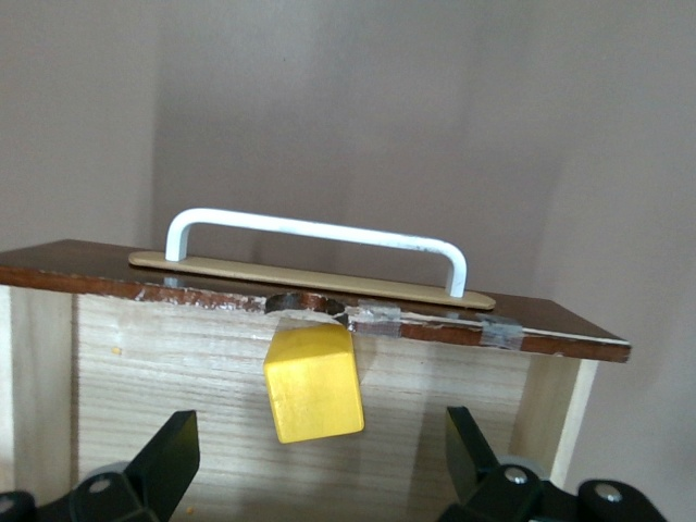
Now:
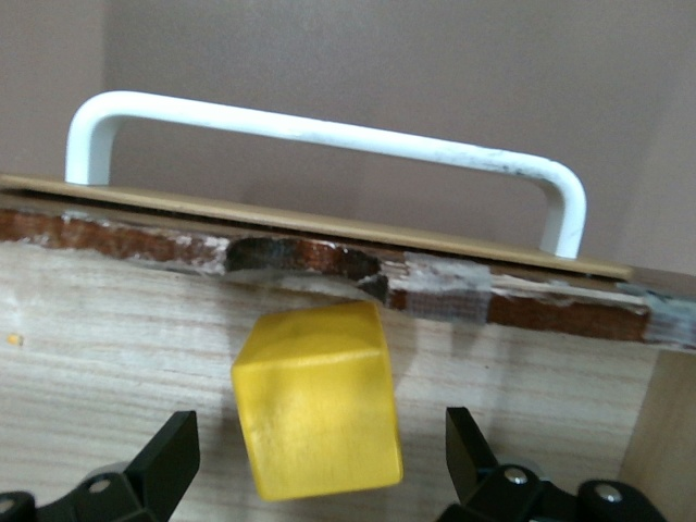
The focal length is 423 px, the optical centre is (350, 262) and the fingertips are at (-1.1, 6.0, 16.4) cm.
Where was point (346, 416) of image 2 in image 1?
[329, 391]
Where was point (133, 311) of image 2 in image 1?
[193, 331]
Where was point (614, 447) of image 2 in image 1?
[509, 414]
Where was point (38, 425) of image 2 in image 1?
[129, 407]
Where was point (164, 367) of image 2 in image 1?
[212, 367]
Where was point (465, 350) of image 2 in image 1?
[408, 352]
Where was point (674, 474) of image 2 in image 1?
[535, 427]
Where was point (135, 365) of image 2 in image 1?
[193, 366]
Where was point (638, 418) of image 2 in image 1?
[523, 394]
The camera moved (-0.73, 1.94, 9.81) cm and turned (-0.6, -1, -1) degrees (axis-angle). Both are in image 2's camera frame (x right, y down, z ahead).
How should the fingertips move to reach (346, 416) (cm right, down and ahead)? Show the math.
Same point in image 1: (329, 391)
Lens distortion: small
Corrected for the turn = (329, 391) rotated by (0.6, 1, 1) degrees = (334, 386)
Disparity in y = 386 - 416 = -30 px
Pixels from centre = 386 - 262 = 124 px
Depth = (focal length × move down - pixels from centre × move ahead) / disparity = (423 × 1.94 - 124 × 9.81) / (-30) = (820.62 - 1216.44) / (-30) = -395.82 / (-30) = 13.2 cm
Right of the camera = (x - centre x) × depth / focal length = (346 - 350) × 13.2 / 423 = -0.1 cm
Down from the camera = (y - centre y) × depth / focal length = (416 - 262) × 13.2 / 423 = 4.8 cm
From the fingertips = (right, down, depth) - fingertips = (-0.1, 4.8, 13.2) - (-1.1, 6.0, 16.4) = (1.0, -1.2, -3.2) cm
Between the fingers? maybe
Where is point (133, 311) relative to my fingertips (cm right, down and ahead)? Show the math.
Same point in image 1: (193, 331)
Lens distortion: small
Corrected for the turn = (193, 331) rotated by (0.6, 1, 1) degrees = (200, 323)
Disparity in x = 200 - 133 = 67 px
Pixels from centre = 200 - 350 = -150 px
Depth = (focal length × move right - pixels from centre × move ahead) / disparity = (423 × (-0.73) - (-150) × 9.81) / 67 = (-308.79 - (-1471.5)) / 67 = 1162.71 / 67 = 17.4 cm
Right of the camera = (x - centre x) × depth / focal length = (133 - 350) × 17.4 / 423 = -8.9 cm
Down from the camera = (y - centre y) × depth / focal length = (311 - 262) × 17.4 / 423 = 2.0 cm
From the fingertips = (right, down, depth) - fingertips = (-8.9, 2.0, 17.4) - (-1.1, 6.0, 16.4) = (-7.8, -4.0, 1.0) cm
Between the fingers? no
